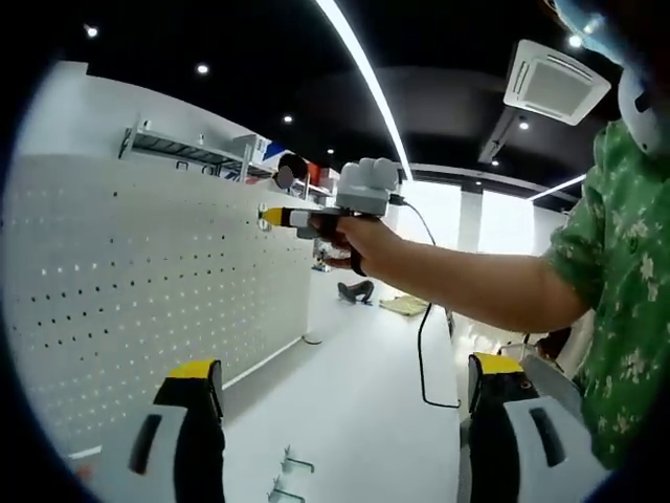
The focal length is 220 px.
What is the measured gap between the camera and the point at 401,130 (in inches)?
133.09

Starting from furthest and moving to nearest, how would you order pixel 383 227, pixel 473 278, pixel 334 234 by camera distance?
pixel 334 234, pixel 383 227, pixel 473 278

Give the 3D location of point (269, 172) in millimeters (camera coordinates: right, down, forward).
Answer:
(-1022, -1200, 2848)

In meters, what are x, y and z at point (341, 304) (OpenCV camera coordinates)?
(-0.001, 0.198, 0.922)

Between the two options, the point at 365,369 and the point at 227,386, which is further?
the point at 365,369

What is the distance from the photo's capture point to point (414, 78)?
1.880 m

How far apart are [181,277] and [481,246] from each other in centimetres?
592.7

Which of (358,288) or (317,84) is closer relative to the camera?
(358,288)

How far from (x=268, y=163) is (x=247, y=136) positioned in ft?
2.874

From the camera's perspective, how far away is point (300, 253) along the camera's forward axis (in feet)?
1.754

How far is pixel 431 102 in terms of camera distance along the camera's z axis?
2306 millimetres

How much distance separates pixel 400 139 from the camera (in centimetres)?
304.8

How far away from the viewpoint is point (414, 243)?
0.242 m

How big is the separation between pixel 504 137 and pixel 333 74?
2.774 m

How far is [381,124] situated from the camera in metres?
3.264

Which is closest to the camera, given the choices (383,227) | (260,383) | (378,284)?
(383,227)

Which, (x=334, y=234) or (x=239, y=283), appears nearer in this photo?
(x=334, y=234)

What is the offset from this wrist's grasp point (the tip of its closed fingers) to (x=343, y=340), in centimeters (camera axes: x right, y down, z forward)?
(0.8, 18.9, 48.8)

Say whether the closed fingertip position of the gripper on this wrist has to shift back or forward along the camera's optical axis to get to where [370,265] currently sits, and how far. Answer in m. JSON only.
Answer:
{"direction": "forward", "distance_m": 0.140}

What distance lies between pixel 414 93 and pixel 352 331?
9.799 ft

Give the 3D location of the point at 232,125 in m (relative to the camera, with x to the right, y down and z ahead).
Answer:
(-1.620, -1.963, 2.568)

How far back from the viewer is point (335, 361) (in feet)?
1.630

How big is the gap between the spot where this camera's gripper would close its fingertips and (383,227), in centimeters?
16.5

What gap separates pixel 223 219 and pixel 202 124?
9.661 feet

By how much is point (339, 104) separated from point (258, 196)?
323.0 centimetres

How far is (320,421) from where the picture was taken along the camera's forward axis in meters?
0.294

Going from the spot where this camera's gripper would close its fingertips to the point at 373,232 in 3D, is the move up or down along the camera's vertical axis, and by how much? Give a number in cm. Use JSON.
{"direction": "up", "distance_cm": 8.0}
